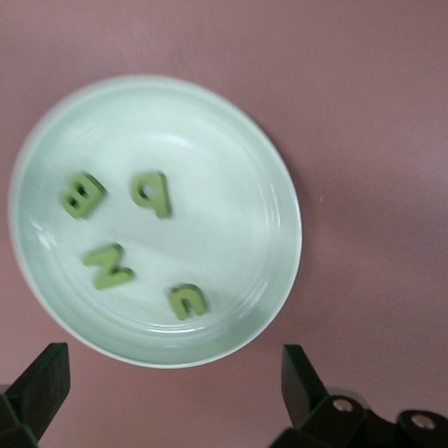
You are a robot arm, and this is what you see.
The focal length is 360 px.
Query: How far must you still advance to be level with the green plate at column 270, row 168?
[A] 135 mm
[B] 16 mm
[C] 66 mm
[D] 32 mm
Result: C
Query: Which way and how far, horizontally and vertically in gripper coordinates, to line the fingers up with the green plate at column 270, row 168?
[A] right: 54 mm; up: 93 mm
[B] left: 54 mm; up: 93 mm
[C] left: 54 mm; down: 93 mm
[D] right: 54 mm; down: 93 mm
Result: A
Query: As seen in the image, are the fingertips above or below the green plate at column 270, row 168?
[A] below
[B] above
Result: A
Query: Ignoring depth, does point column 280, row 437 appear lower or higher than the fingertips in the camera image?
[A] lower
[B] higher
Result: A
